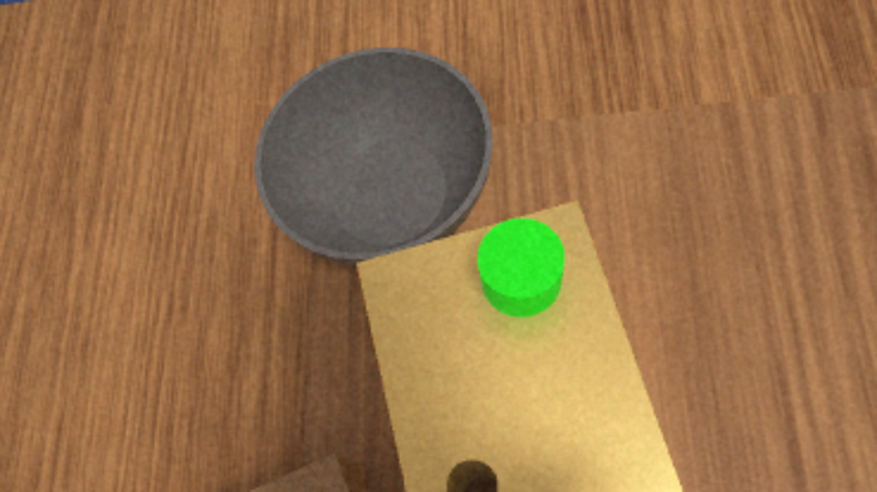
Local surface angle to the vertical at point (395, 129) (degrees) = 49
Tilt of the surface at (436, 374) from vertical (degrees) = 90
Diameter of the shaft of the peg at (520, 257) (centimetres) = 3.0
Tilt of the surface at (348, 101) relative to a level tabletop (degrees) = 63
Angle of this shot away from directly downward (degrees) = 26
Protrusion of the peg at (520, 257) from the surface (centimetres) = 2.1
